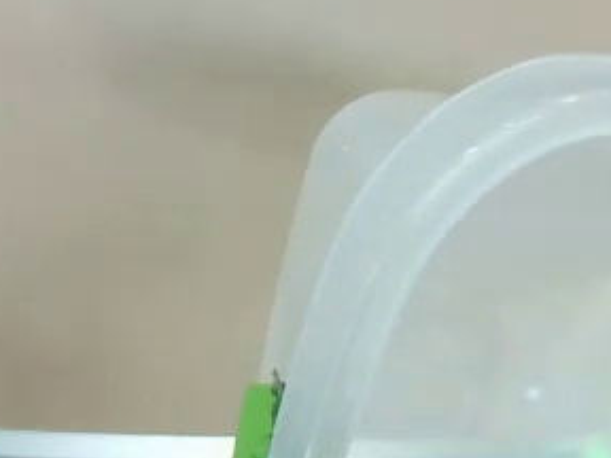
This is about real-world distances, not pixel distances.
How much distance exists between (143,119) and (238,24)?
65 millimetres

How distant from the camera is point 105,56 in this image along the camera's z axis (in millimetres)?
351

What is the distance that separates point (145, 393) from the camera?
1.331 ft

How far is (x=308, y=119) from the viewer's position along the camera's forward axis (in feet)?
1.25

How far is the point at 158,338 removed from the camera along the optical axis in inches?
15.68

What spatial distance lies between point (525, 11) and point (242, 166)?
169 millimetres

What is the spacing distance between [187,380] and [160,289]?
0.181ft

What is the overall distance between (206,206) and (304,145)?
0.06m

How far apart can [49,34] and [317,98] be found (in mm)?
134

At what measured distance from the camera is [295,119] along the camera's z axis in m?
0.38

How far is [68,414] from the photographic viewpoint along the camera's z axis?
15.81 inches

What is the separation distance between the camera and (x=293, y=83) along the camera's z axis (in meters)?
0.37

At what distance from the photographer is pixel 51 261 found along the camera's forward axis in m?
0.38

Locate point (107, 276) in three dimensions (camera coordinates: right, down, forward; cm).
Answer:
(-10.1, 2.4, 38.3)

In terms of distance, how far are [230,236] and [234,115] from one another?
2.44 inches

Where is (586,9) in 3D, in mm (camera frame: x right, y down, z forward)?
(155, -119, 391)

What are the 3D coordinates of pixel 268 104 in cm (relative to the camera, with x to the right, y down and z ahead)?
(-1.8, -6.1, 37.4)

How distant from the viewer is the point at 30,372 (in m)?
0.39
